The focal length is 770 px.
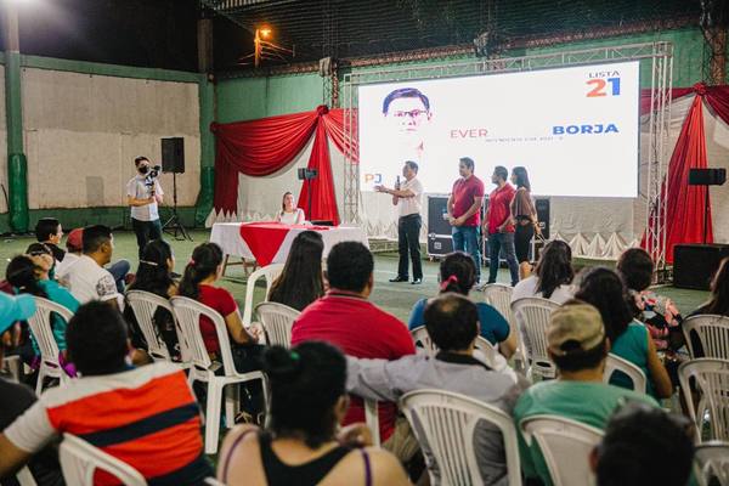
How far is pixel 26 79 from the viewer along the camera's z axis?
1495 cm

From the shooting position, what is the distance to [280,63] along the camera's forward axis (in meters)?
15.8

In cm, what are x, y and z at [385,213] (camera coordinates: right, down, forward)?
(38, -53, 1361)

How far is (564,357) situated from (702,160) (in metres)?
8.97

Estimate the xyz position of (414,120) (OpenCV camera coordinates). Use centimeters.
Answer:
(75, -181, 1135)

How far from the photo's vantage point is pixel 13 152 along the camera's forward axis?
1490 cm

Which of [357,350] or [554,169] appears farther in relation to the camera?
[554,169]

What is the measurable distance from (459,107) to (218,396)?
311 inches

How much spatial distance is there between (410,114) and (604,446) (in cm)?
1028

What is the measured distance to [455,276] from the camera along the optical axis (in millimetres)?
3561

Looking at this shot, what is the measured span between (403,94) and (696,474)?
10.0 m

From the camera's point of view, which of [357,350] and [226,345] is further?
[226,345]

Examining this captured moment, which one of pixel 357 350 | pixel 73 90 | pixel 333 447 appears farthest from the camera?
pixel 73 90

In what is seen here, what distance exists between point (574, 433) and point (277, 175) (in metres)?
14.3

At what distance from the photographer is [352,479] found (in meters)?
1.58

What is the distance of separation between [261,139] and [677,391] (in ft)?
42.6

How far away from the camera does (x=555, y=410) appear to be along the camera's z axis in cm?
206

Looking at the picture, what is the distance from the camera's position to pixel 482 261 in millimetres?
11000

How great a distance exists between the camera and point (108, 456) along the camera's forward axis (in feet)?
5.99

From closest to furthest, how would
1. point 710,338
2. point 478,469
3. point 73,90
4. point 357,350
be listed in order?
point 478,469, point 357,350, point 710,338, point 73,90

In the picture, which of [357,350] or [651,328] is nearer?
[357,350]

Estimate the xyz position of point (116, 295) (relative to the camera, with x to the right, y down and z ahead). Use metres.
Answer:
(-1.41, 0.30, 4.33)

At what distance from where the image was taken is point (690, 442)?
1.38m
